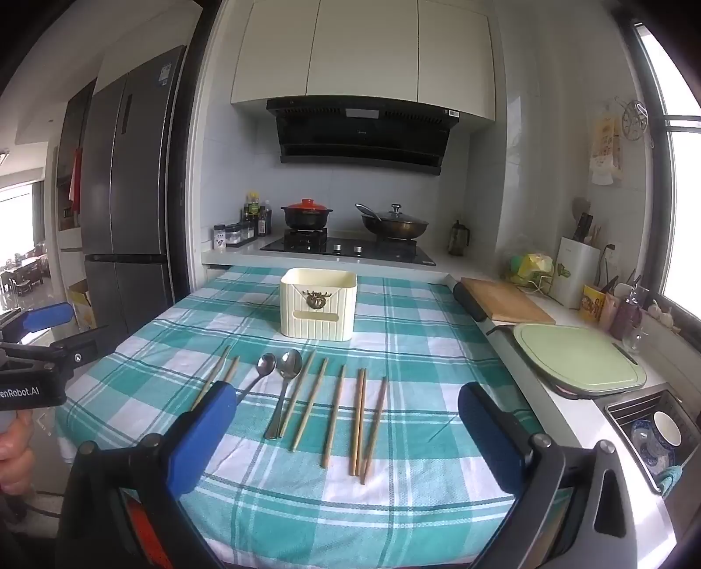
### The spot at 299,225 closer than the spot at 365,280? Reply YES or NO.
NO

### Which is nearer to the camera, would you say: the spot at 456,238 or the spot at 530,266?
spot at 530,266

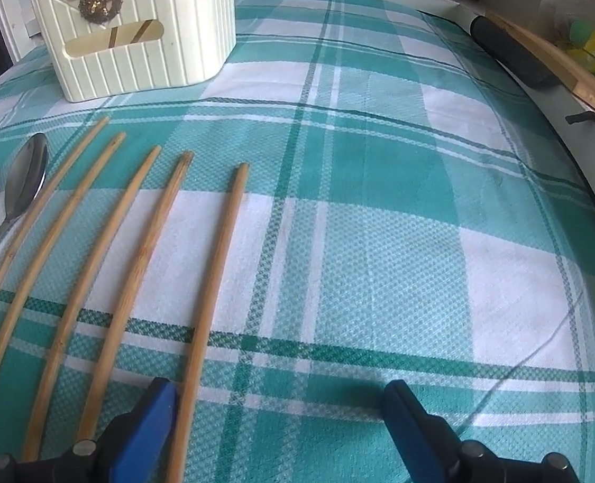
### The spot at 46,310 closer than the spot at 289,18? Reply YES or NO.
YES

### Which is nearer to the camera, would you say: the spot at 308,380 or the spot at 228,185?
spot at 308,380

